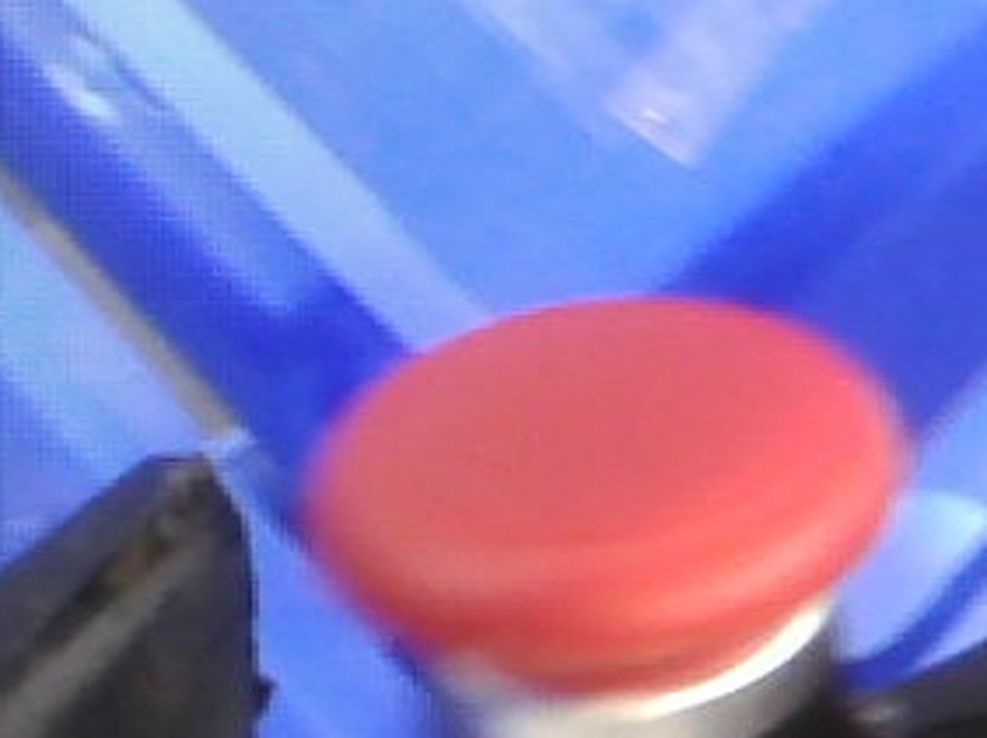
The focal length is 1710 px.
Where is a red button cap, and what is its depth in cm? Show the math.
Pixel: (589, 498)
Endpoints: (306, 494), (894, 494)
Apparent size = 894 − 306 = 588 px
Real size ≈ 4.4 cm
Depth = focal length × real size / apparent size = 1710 × 4.4 / 588 = 12.8 cm
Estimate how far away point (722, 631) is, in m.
0.119
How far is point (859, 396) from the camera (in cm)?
13.2
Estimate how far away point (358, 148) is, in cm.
48.9
